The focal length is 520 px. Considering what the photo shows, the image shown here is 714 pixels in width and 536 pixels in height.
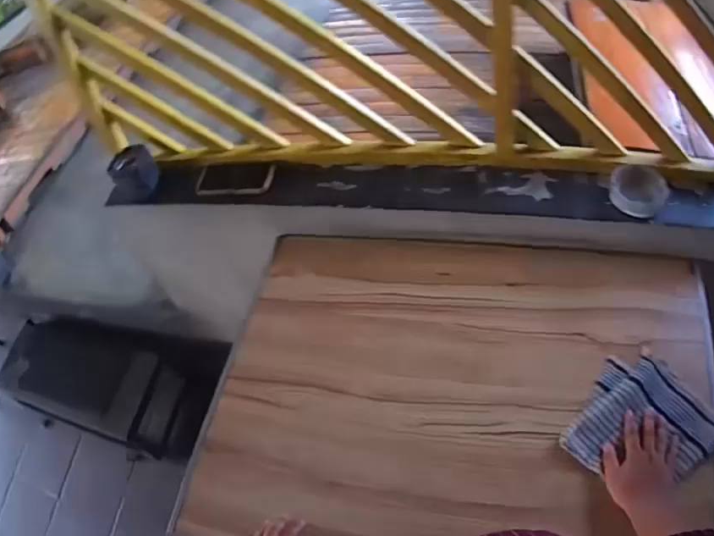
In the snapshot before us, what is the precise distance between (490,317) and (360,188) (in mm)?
352

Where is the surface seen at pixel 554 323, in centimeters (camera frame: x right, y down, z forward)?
(32.6, 9.1, 81.2)

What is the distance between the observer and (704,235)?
79.7 centimetres

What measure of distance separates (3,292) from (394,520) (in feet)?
6.636

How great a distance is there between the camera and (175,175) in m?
1.123

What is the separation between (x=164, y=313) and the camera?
1476 mm

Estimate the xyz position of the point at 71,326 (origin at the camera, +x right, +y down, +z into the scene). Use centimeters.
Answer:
(-107.1, 21.5, 172.7)

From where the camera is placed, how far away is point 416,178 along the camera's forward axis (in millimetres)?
964

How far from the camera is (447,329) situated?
0.849 metres

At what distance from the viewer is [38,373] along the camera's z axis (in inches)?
73.27

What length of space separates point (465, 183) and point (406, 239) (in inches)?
5.93

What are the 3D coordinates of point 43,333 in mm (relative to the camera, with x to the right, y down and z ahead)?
(-1272, 257, 1815)

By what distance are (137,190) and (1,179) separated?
1.737m

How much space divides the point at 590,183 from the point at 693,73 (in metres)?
1.160

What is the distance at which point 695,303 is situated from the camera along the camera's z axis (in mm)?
761

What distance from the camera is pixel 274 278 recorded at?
0.984 meters

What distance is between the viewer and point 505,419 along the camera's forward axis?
721 mm
